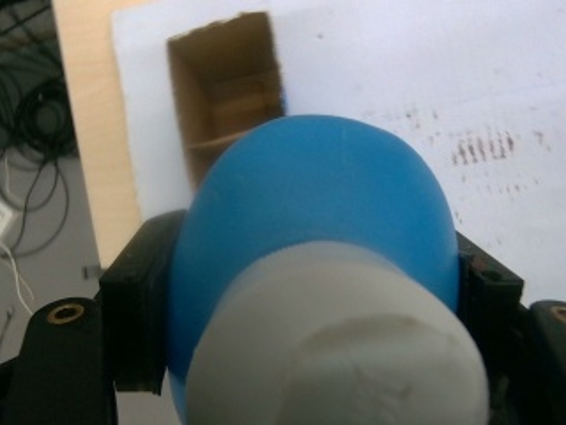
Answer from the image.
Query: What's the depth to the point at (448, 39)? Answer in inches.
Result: approx. 19.1 in
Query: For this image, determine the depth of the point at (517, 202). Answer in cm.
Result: approx. 49.3 cm
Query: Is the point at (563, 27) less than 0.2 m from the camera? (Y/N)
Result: N
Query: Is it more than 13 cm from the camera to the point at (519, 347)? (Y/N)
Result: N
